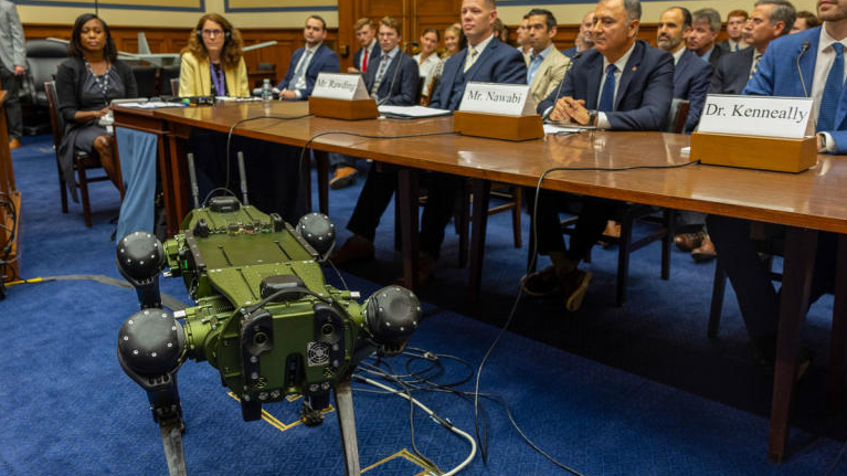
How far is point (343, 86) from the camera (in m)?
2.94
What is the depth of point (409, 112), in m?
3.12
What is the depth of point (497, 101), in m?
2.33
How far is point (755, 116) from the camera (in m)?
1.71
